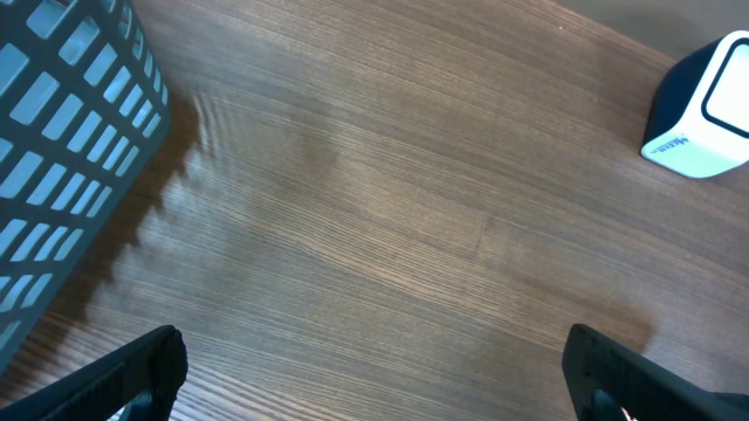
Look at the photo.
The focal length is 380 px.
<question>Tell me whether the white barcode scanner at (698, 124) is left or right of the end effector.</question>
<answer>Right.</answer>
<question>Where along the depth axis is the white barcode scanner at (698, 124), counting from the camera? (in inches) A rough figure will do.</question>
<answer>15 in.</answer>
